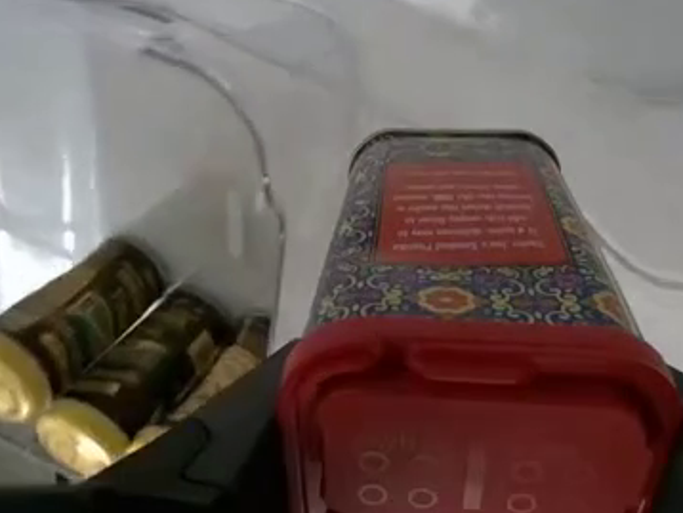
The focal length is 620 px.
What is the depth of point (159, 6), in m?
0.291
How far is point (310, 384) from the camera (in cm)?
7.0
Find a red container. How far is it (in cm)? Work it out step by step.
Pixel: (479, 407)
Edges: (289, 366), (662, 366)
Size in pixels = 662 − 289 = 373 px
Physical size ≈ 4.2 cm
Distance = focal length × physical size / size in pixels = 620 × 4.2 / 373 = 7.0 cm
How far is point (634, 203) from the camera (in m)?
0.268
